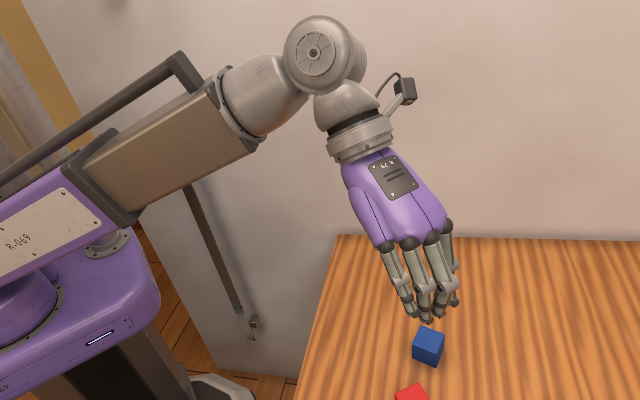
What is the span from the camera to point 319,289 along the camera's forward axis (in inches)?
46.18

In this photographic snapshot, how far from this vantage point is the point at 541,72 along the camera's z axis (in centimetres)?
69.3

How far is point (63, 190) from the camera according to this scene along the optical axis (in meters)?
0.433

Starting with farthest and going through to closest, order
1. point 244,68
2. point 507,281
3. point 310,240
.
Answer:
point 310,240
point 507,281
point 244,68

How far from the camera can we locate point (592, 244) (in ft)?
2.831

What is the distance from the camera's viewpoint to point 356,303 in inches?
32.70

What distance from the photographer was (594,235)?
0.865 metres

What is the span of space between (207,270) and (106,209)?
826mm

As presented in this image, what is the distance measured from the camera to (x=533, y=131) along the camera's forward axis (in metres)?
0.757

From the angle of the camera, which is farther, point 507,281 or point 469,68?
point 507,281

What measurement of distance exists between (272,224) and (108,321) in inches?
18.67

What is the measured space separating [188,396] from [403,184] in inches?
44.76

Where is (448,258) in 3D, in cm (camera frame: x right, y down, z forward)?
(11.9, 5.4, 36.1)

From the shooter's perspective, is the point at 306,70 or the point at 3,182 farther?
the point at 3,182

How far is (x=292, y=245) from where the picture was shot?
3.561 ft

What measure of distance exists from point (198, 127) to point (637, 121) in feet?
2.526

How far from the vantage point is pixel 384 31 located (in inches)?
27.84

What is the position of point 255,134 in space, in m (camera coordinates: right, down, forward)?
(-0.065, -0.066, 0.392)

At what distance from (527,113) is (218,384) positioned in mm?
1188

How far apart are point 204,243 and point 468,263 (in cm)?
73.4

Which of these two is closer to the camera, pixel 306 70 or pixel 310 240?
pixel 306 70

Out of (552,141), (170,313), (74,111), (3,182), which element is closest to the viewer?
(3,182)

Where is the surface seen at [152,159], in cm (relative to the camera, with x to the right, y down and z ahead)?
(-17.5, -4.2, 40.9)
